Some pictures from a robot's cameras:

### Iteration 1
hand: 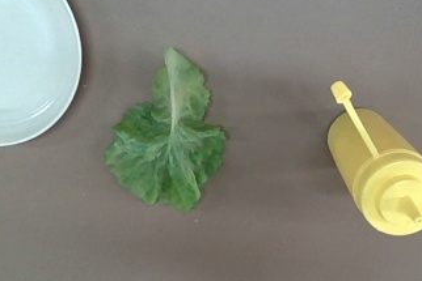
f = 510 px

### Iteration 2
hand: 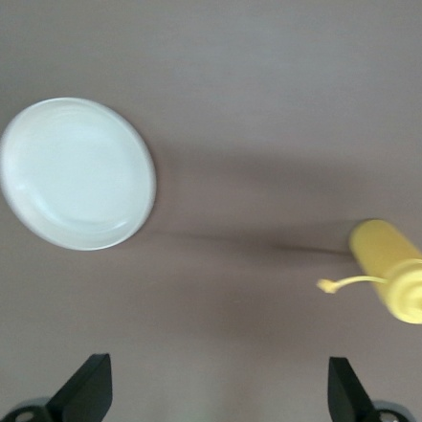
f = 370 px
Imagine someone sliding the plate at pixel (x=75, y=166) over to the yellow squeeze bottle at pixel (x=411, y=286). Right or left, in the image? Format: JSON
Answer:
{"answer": "right"}
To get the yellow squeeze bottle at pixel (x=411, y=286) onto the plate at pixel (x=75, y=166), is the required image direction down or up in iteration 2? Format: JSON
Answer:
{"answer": "up"}
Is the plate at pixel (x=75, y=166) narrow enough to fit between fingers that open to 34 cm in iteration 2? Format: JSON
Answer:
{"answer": true}
